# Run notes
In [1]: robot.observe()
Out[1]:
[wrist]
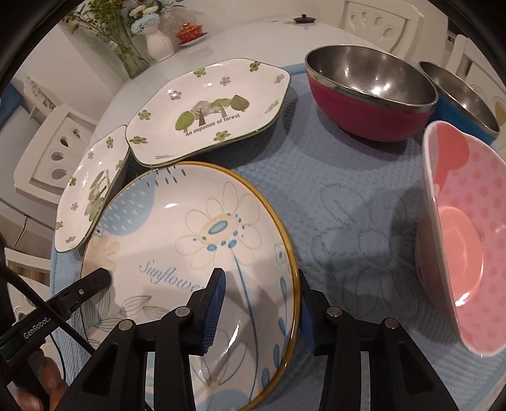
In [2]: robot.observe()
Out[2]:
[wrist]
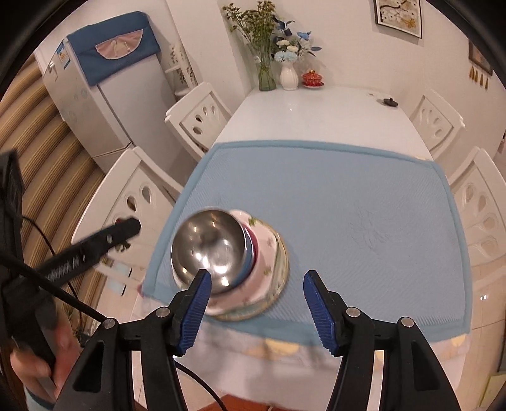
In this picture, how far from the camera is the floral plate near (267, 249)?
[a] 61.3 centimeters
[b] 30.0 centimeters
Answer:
[b] 30.0 centimeters
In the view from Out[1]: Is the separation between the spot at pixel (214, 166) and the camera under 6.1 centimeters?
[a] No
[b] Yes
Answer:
[a] No
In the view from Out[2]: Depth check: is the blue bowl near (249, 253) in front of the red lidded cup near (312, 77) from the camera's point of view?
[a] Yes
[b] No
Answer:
[a] Yes
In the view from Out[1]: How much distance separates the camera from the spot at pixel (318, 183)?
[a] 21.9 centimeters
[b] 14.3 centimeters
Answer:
[b] 14.3 centimeters
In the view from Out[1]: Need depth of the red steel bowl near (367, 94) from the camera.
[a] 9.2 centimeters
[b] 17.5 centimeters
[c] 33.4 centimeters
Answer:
[a] 9.2 centimeters
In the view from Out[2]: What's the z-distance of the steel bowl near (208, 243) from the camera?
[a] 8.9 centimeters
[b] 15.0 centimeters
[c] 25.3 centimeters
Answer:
[c] 25.3 centimeters
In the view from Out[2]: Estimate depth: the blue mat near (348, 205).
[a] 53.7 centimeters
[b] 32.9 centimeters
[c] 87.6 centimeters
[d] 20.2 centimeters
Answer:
[b] 32.9 centimeters
